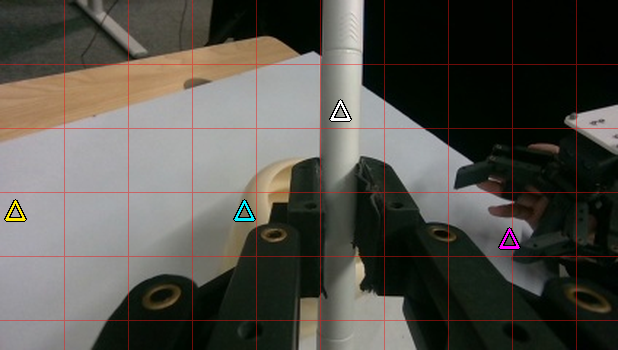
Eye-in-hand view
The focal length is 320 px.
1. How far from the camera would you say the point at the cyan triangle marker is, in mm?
186 mm
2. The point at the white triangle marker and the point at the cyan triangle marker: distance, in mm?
116 mm
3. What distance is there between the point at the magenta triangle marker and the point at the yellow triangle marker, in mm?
521 mm
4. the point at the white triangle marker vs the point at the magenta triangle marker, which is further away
the point at the magenta triangle marker
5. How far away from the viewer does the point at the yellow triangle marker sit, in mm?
223 mm
